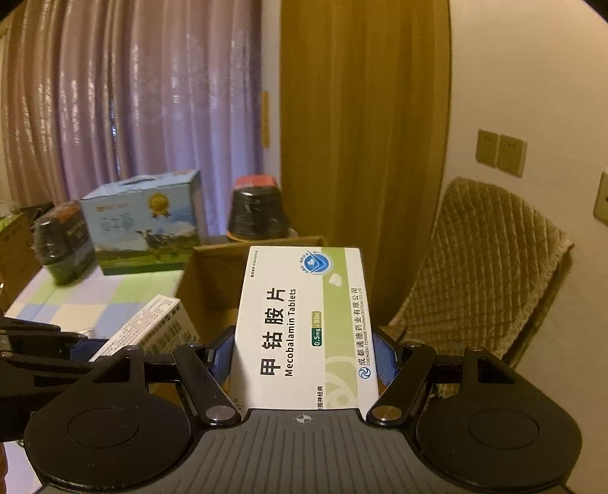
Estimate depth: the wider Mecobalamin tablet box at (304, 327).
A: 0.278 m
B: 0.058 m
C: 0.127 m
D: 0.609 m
C
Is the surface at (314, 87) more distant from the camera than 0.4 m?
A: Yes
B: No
A
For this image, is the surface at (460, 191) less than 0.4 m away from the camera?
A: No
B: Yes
A
